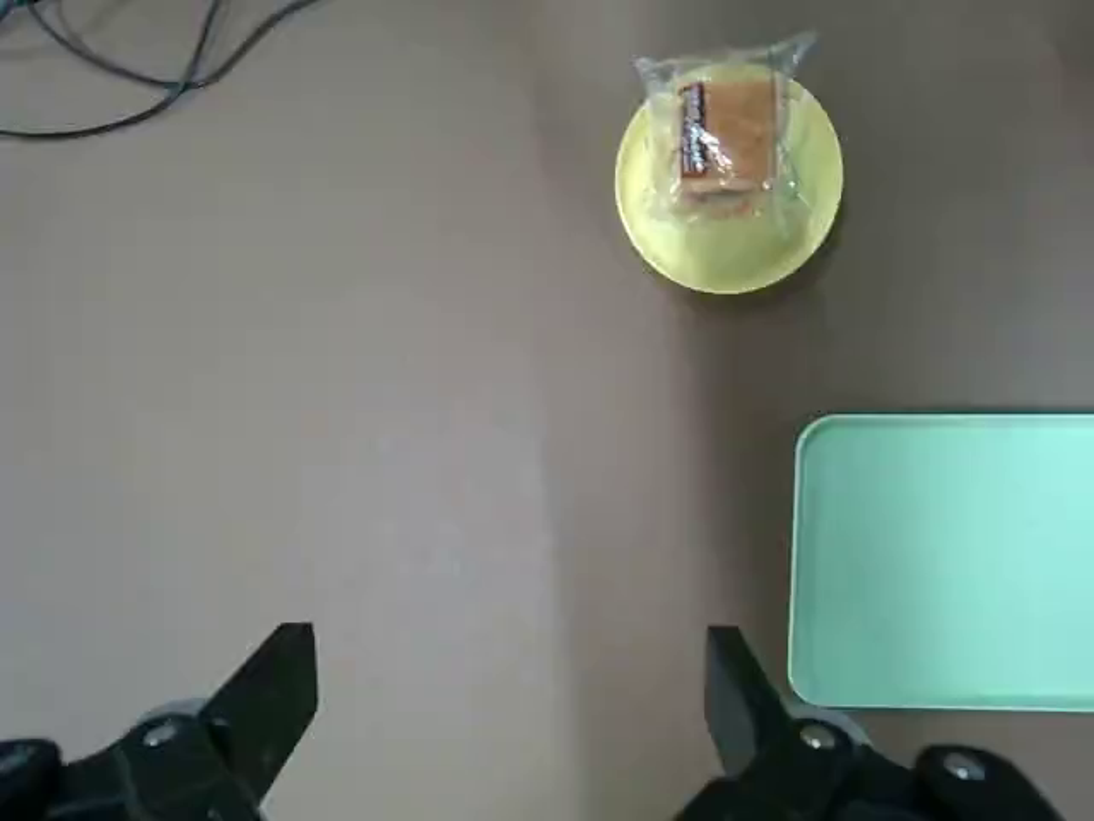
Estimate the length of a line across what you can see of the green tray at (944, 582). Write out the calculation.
Actual size: about 26.3 cm
Edges: (941, 416), (941, 707)
Size in pixels = 707 - 416 = 291 px
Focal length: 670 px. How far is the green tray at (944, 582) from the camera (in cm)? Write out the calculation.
Distance = focal length * actual size / size in pixels = 670 * 26.3 / 291 = 60.6 cm
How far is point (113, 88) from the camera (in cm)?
58.7
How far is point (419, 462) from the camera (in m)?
0.603
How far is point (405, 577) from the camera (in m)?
0.614
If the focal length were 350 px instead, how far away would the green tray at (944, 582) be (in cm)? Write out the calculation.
Distance = focal length * actual size / size in pixels = 350 * 26.3 / 291 = 31.6 cm
